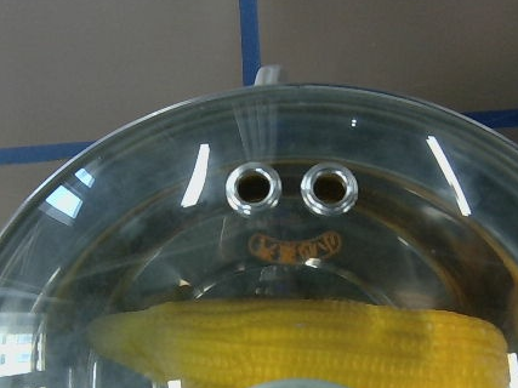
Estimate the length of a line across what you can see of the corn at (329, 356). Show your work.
Real size ≈ 16.7 cm
Edges: (89, 328), (507, 378)
Apparent size = √((507 - 89)² + (378 - 328)²) = 421 px
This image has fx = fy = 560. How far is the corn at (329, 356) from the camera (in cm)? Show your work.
Depth = focal length × real size / apparent size = 560 × 16.7 / 421 = 22.2 cm
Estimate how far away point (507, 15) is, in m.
0.305
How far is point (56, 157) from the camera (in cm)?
32.2
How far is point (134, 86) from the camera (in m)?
0.318
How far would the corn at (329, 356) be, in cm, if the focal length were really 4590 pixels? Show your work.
Depth = focal length × real size / apparent size = 4590 × 16.7 / 421 = 182.1 cm
